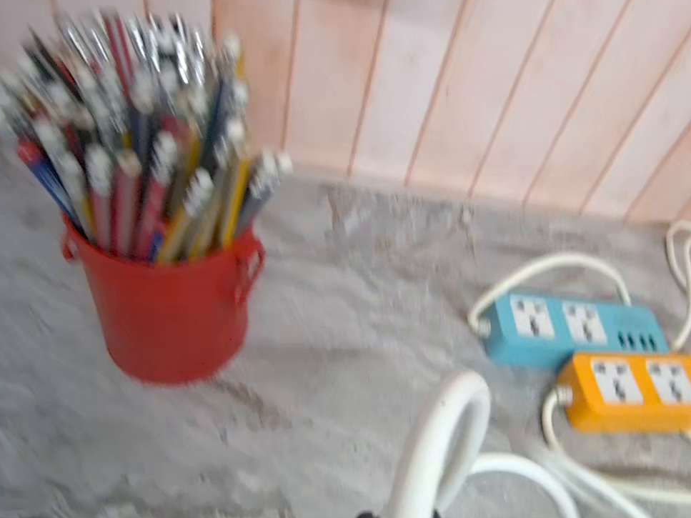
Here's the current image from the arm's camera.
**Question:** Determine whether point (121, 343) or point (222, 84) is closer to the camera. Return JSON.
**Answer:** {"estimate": "point (222, 84)"}

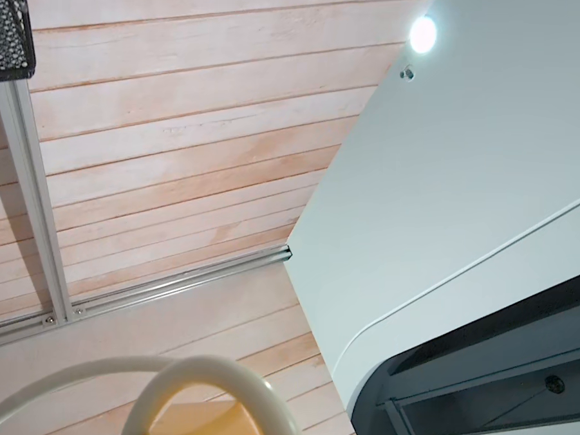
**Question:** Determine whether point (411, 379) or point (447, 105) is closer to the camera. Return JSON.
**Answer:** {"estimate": "point (447, 105)"}

